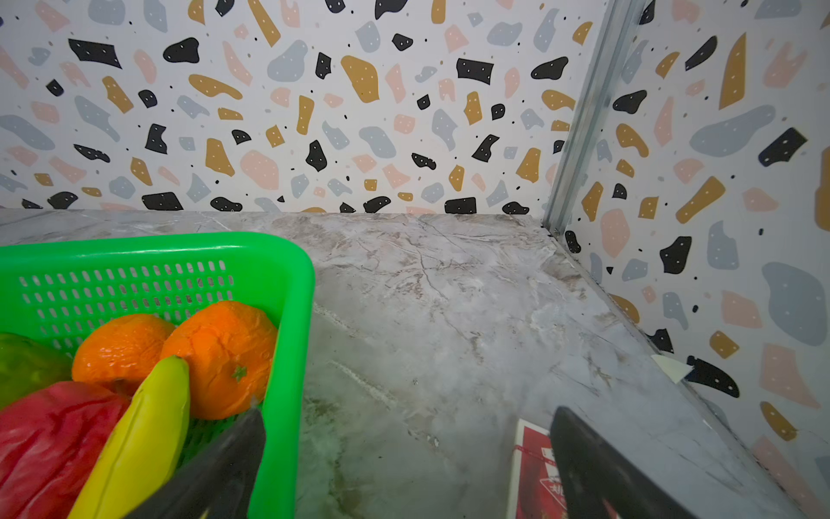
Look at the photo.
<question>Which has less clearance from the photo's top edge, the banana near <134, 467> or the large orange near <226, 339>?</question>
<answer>The large orange</answer>
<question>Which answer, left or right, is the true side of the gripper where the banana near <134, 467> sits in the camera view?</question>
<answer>Left</answer>
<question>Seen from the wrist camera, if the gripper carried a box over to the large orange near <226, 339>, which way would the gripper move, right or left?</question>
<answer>Left</answer>
